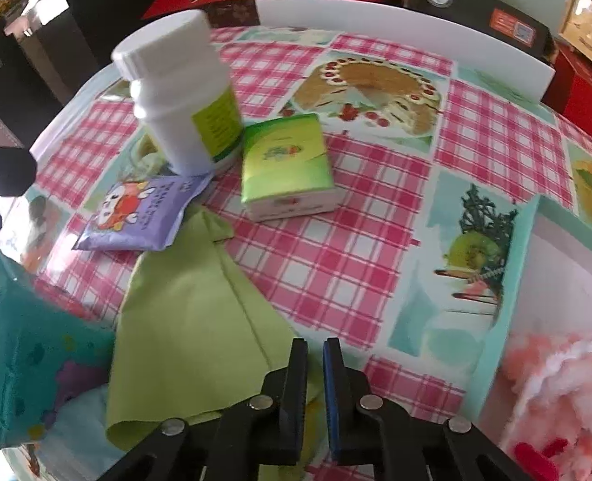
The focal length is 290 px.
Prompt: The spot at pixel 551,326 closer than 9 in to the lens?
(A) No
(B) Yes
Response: (B) Yes

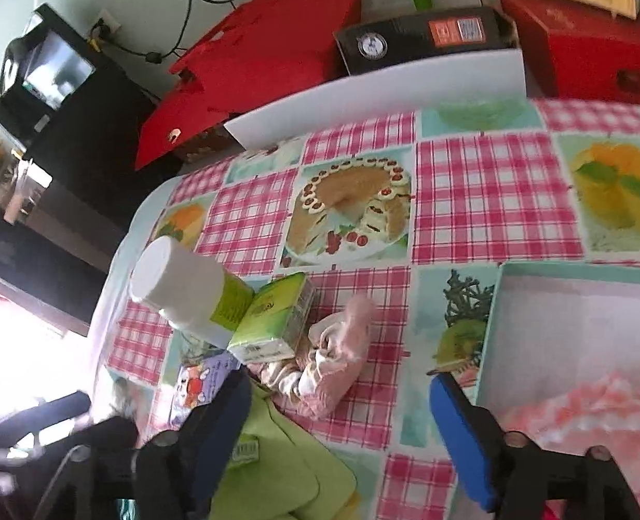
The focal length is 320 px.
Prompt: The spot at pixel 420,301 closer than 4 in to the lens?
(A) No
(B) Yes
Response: (A) No

